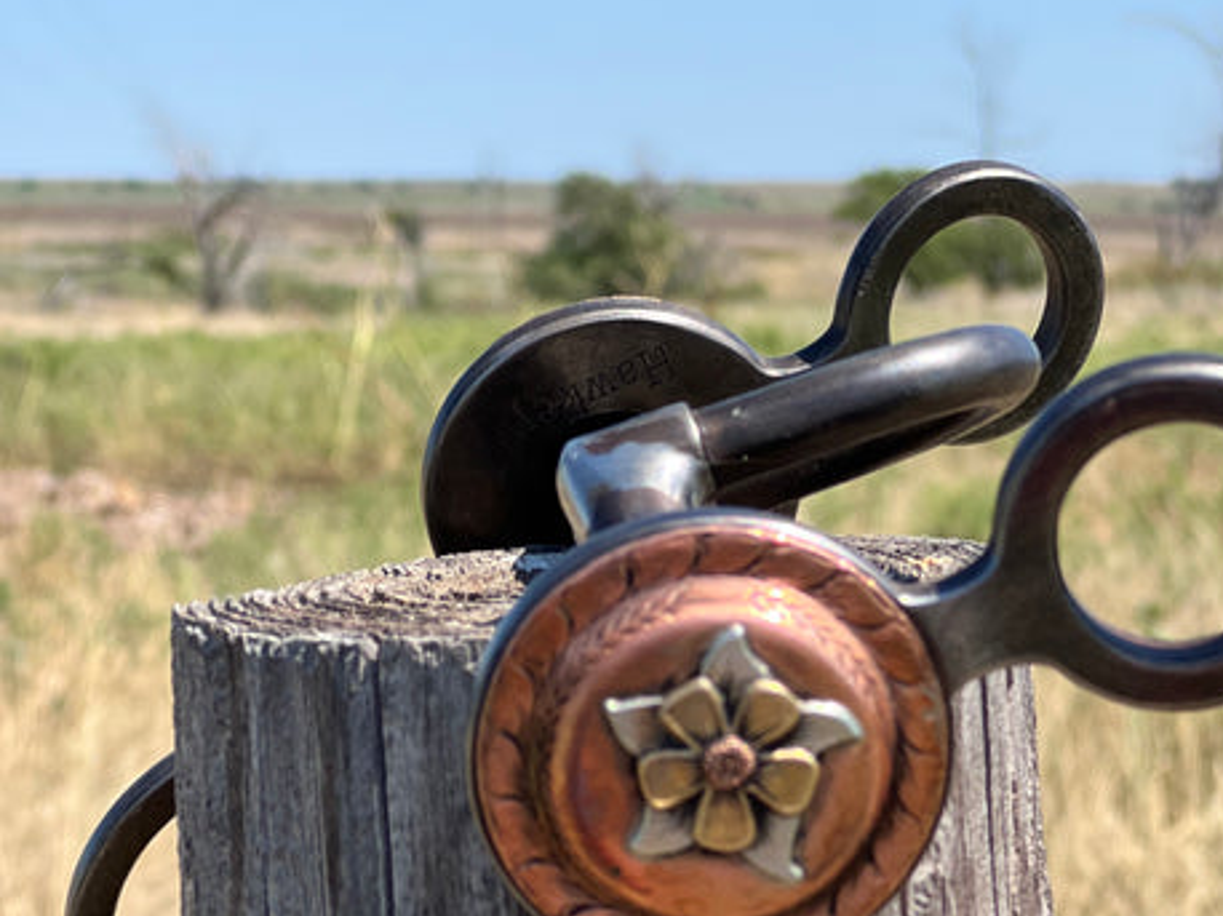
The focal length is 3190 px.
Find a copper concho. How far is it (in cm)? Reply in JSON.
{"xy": [711, 749], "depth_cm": 35.9}
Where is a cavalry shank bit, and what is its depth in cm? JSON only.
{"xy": [674, 765], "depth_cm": 35.8}
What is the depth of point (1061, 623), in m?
0.364
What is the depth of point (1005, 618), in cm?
36.5
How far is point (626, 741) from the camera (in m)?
0.358
